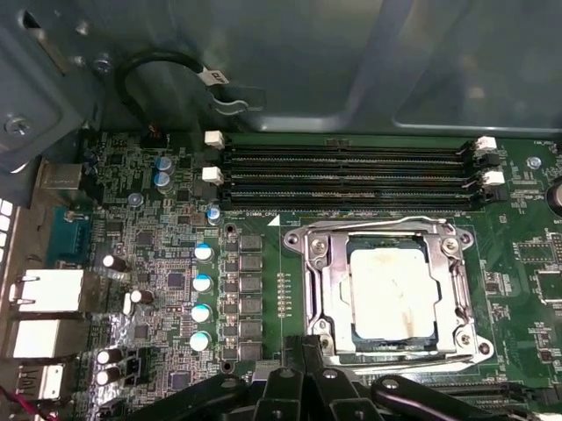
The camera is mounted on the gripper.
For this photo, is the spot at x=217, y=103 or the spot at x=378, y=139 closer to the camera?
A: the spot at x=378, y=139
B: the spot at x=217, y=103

B

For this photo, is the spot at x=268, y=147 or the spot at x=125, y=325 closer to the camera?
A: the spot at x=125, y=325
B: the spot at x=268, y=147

A

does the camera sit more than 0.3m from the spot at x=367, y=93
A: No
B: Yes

A

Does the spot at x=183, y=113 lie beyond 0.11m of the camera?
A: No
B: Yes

B

